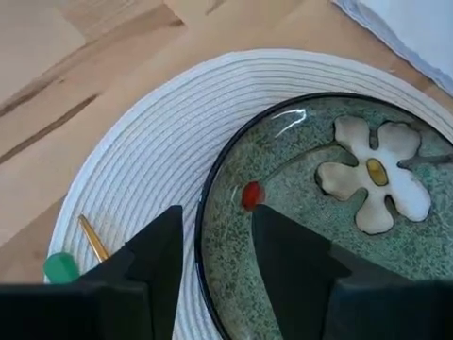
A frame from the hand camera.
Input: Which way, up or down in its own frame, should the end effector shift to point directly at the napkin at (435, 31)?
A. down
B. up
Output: B.
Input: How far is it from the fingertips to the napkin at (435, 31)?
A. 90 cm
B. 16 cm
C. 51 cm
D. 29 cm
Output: D.
